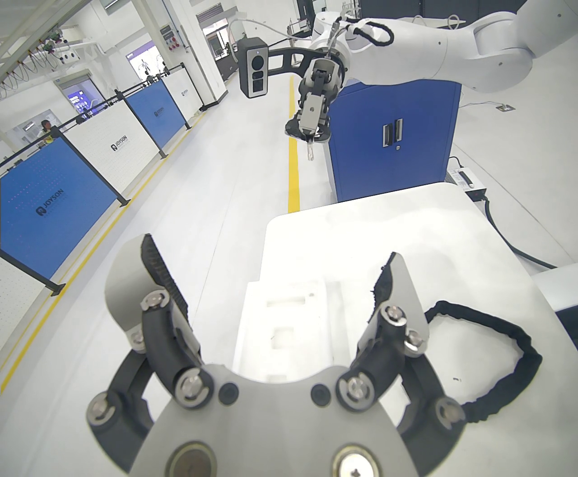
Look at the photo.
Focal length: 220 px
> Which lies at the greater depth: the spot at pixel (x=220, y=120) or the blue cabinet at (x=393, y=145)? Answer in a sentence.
I'd go with the spot at pixel (x=220, y=120).
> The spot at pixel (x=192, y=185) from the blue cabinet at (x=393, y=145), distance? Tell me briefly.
About 2.31 meters.
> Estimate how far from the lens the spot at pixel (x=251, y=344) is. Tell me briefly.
Roughly 0.46 meters.
